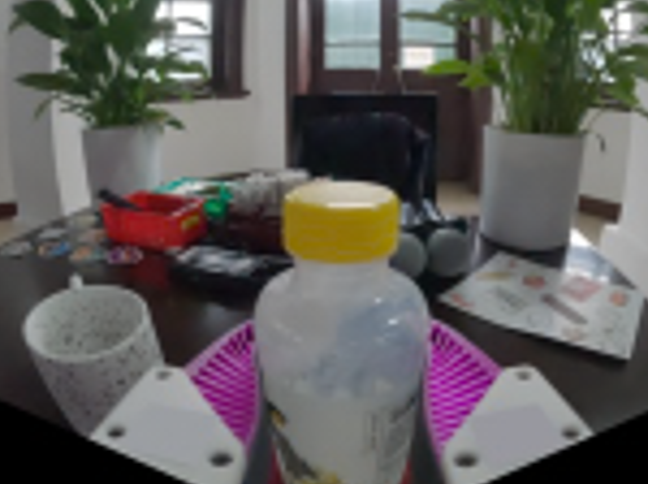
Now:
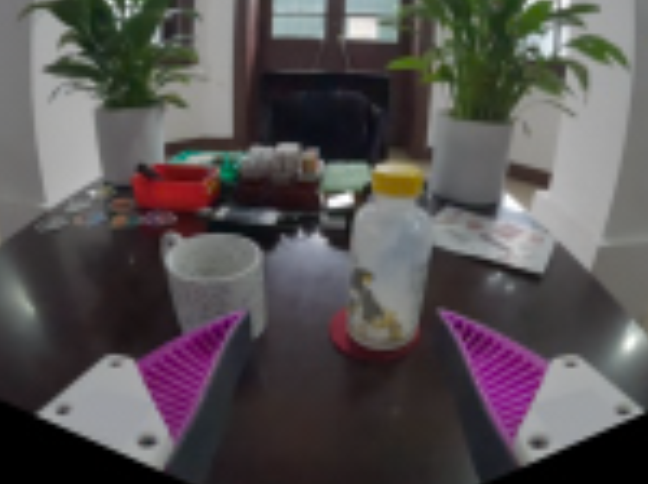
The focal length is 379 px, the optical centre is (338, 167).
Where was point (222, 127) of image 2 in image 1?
[274, 160]
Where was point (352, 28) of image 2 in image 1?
[407, 57]
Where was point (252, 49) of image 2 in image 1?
[305, 81]
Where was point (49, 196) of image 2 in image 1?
hidden
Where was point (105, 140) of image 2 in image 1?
[91, 163]
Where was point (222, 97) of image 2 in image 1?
[274, 130]
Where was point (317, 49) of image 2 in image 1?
[373, 80]
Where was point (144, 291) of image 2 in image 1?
hidden
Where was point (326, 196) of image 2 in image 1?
hidden
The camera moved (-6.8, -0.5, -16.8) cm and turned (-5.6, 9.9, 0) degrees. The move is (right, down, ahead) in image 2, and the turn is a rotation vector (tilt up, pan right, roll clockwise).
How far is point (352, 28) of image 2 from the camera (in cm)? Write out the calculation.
In image 1: (407, 57)
Lens distortion: too large to triangulate
Estimated depth ≈ 340.0 cm
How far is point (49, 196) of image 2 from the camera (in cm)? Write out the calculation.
In image 1: hidden, so can't triangulate
Estimated depth ≈ 111.7 cm
